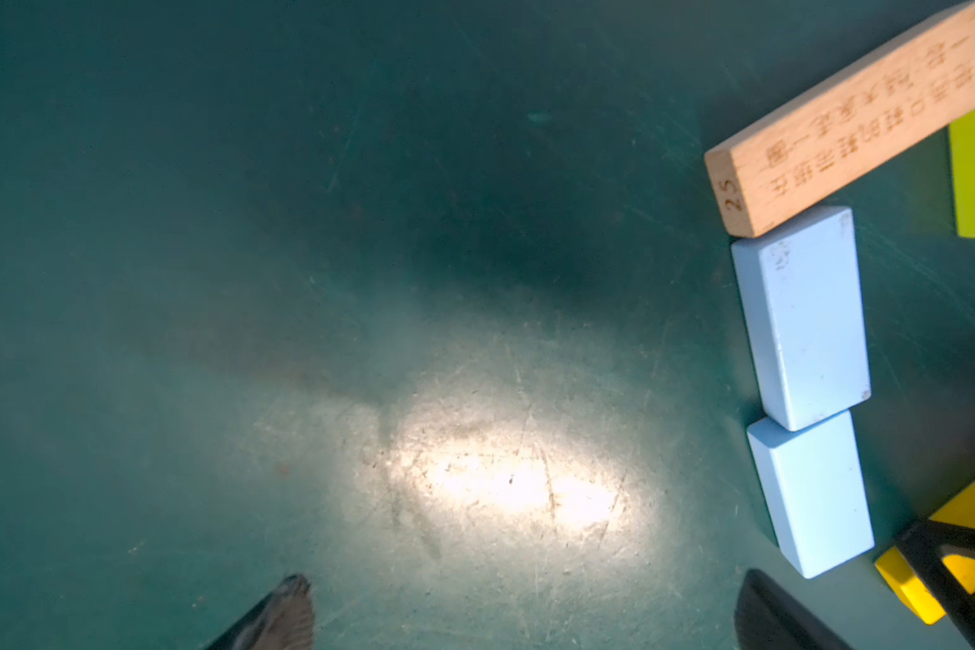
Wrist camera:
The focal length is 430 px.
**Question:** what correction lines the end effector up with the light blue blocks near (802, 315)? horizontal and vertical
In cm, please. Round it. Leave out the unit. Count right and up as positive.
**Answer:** (8, 3)

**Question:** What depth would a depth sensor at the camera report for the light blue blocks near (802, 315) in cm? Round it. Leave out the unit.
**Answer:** 13

